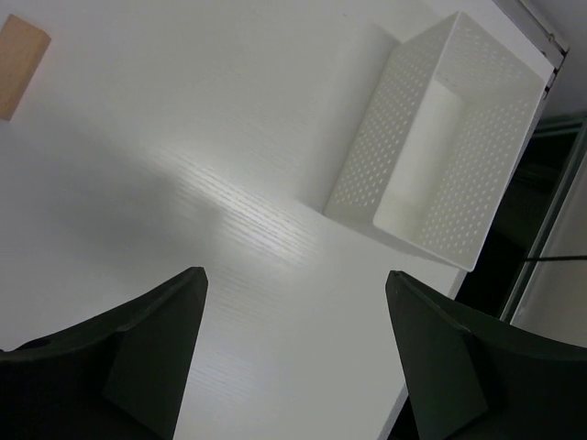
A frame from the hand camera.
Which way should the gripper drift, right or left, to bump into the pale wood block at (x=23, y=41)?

Left

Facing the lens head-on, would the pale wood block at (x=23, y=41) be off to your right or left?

Right

